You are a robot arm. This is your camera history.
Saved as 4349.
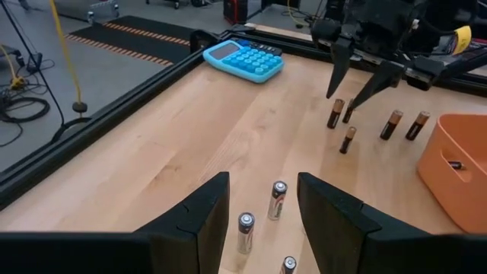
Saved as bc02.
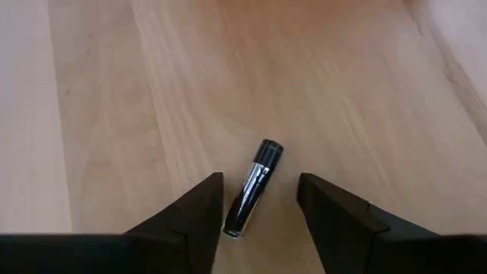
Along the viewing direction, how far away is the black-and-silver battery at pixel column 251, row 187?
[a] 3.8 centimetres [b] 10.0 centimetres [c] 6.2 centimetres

[b] 10.0 centimetres

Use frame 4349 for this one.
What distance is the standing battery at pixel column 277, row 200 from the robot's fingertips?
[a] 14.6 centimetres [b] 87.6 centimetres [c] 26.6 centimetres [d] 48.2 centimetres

[a] 14.6 centimetres

